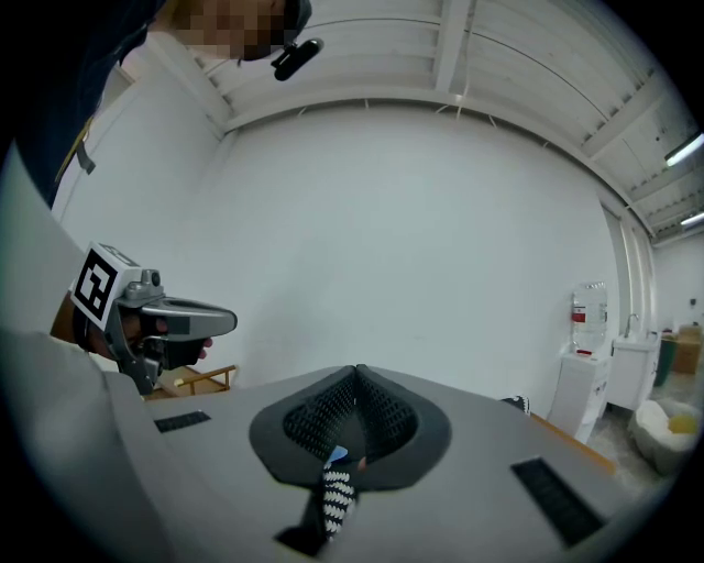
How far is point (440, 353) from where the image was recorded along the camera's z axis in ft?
2.328

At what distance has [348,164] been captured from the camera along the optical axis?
912mm

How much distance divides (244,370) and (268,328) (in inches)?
13.54

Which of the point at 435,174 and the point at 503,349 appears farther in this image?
the point at 435,174

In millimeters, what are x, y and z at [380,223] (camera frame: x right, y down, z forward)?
(133, -303, 834)

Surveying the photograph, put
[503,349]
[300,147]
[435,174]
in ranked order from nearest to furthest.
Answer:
[503,349] → [435,174] → [300,147]

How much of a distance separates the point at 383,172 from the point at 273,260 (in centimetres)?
82.1

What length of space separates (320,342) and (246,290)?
21.61 inches

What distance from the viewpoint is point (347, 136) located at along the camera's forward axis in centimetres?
94.5

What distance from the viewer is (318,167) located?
941mm

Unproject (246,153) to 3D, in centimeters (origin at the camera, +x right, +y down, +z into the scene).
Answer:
(-92.6, -111.4, 108.3)

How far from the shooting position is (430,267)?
0.768 metres

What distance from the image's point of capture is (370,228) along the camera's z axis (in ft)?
2.755

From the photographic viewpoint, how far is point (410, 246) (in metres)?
0.795

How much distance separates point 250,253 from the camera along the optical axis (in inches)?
36.81

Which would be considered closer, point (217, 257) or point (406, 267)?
point (406, 267)

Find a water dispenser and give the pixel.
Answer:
(590,320)

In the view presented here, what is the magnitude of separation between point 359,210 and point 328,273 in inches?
14.83
